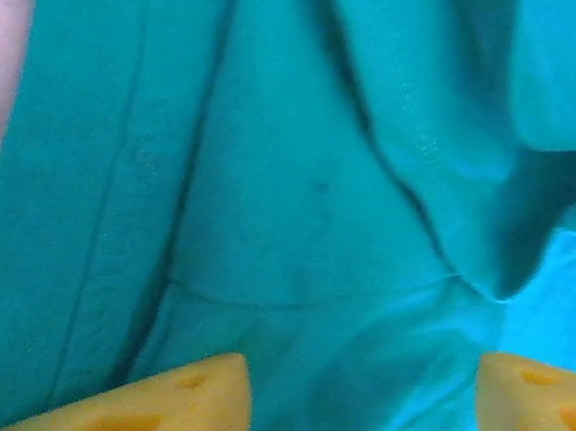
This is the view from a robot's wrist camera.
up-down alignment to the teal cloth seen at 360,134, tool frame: Up by 3.5 centimeters.
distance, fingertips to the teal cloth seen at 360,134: 4.9 centimeters.
